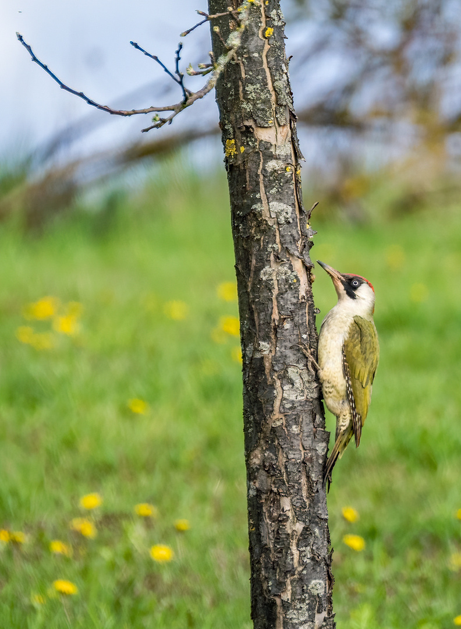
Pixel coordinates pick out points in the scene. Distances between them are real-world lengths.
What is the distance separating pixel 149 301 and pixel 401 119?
17.2 ft

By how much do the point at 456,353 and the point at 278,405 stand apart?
781 centimetres

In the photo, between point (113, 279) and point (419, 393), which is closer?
point (419, 393)

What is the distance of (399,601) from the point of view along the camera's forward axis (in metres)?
6.30

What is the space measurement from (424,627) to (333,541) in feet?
5.06

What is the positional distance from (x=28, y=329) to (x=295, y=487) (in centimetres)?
782

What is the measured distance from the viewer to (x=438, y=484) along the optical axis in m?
8.14

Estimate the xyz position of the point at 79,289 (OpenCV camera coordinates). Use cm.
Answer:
(-165, -28, 1454)

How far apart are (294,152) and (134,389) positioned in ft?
19.8

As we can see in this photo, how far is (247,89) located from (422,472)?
475cm

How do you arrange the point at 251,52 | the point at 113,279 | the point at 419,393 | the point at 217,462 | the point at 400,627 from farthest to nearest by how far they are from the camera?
the point at 113,279 → the point at 419,393 → the point at 217,462 → the point at 400,627 → the point at 251,52

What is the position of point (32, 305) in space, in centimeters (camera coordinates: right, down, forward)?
(-189, -9, 1273)

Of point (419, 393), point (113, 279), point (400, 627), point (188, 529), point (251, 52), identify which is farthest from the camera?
point (113, 279)

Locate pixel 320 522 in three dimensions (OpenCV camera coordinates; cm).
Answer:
(30, 70, 450)

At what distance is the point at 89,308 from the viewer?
44.8 feet

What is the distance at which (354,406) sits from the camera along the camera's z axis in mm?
5937

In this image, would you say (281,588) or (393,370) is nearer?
(281,588)

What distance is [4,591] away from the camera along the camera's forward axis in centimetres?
612

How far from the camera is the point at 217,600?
625cm

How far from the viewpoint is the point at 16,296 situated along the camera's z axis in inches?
563

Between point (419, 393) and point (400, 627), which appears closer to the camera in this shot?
point (400, 627)

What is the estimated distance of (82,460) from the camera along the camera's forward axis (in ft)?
28.0

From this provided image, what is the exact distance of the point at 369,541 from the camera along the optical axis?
7332 mm
